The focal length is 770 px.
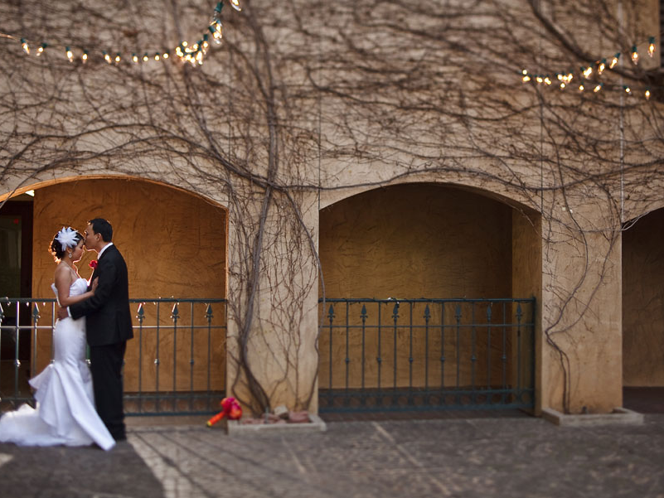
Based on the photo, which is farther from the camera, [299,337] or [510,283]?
[510,283]

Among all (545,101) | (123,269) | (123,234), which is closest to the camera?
(123,269)

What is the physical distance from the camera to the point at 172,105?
6985mm

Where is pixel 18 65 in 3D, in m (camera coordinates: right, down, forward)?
(-2.74, -1.61, 6.83)

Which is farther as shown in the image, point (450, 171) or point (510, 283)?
point (510, 283)

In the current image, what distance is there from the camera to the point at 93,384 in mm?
6150

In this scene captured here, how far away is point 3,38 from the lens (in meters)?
6.82

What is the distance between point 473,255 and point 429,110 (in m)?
2.45

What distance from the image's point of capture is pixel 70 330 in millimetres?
6186

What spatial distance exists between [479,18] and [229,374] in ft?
13.4

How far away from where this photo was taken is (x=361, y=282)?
29.5 ft

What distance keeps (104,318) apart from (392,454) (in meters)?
2.48

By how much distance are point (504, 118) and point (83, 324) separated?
13.8 ft

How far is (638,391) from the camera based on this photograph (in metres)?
8.83

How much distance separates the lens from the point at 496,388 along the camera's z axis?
29.8 ft

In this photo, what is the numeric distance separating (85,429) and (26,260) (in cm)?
432

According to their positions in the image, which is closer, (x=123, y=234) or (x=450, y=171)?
(x=450, y=171)

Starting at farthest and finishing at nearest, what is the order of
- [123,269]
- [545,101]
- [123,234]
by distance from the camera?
[123,234], [545,101], [123,269]

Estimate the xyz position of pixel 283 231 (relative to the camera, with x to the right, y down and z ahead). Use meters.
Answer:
(-0.44, -0.16, 7.05)

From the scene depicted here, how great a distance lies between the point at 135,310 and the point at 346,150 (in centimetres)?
328

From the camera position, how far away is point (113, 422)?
6155 mm

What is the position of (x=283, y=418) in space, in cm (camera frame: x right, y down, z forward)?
(-42, 147, 671)

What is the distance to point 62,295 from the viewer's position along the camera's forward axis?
617cm
